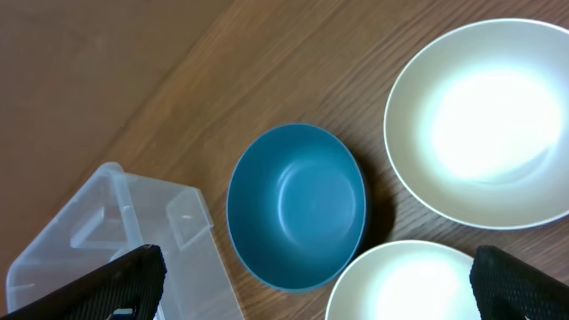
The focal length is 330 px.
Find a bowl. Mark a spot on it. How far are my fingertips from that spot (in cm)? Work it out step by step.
Where the fingertips would meet: at (312, 264), depth ≈ 9.5 cm
Bowl: at (508, 112), depth ≈ 29.4 cm
Forward = object depth - fingertip depth = 29.4 - 9.5 = 19.9 cm
Right of the fingertips ≈ 17.8 cm
Down from the fingertips ≈ -6.5 cm
Total distance = √(forward² + right² + down²) = √(19.9² + 17.8² + (-6.5)²) = 27.5 cm
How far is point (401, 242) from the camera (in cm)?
27.1
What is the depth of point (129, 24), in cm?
48.1
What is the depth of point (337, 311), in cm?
29.6
